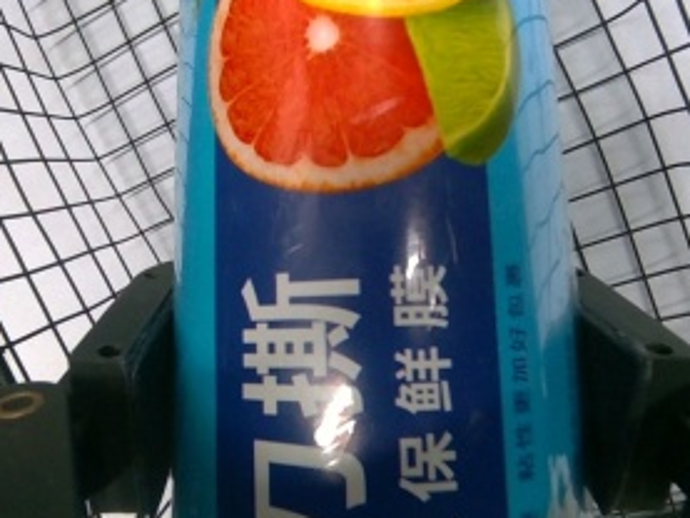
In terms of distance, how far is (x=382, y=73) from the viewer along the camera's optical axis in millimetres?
61

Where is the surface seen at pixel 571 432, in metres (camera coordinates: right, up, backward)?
(0.030, -0.023, -0.073)

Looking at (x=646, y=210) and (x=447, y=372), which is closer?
(x=447, y=372)

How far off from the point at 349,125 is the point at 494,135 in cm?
1.6

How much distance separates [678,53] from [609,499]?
0.396ft

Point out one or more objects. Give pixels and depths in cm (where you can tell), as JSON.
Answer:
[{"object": "wire basket", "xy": [26, 153]}, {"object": "blue box", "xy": [372, 339], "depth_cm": 6.1}]

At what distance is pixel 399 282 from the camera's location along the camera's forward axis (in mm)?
61

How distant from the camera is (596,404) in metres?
0.08

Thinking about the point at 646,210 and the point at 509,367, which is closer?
the point at 509,367

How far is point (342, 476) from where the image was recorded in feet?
0.20

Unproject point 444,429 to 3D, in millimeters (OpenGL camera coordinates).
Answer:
(11, -19, -61)

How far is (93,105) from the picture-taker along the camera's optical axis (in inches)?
6.55

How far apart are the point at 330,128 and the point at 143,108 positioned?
0.12 meters

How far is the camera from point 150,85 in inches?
6.36

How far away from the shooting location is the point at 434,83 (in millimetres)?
61

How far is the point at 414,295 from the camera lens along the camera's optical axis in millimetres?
61

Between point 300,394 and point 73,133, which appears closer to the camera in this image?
point 300,394

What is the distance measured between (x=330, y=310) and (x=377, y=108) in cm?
2.3
